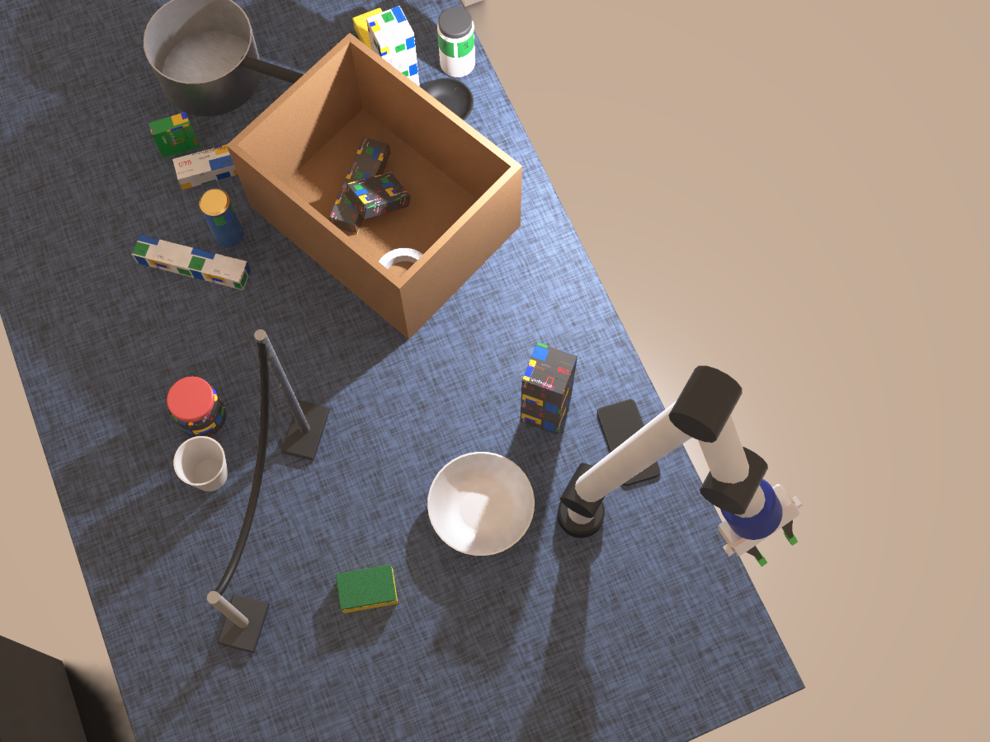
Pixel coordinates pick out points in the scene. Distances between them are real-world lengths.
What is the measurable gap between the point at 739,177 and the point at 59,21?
1781 millimetres

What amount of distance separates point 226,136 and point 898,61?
2040 mm

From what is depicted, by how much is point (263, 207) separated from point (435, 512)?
639mm

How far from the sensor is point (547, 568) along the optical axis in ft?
6.890

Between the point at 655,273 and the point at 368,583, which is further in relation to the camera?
the point at 655,273

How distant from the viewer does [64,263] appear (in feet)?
7.549

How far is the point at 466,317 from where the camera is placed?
225.9cm

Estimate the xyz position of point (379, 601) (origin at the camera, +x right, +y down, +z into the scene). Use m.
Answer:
(-0.187, 0.373, 2.046)

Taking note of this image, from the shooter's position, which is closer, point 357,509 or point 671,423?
point 671,423

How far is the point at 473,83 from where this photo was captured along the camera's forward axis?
2.429 meters

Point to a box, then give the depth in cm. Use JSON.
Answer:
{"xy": [547, 387], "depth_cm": 199.0}

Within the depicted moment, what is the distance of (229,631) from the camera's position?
2052 mm

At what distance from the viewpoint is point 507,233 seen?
2293 mm

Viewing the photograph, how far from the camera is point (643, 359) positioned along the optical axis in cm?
322.8

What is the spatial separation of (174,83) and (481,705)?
123.5cm

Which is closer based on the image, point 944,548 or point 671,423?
point 671,423

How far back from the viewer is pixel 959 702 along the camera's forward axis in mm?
2926

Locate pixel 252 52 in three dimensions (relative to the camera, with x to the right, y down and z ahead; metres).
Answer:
(-0.451, -0.591, 2.347)
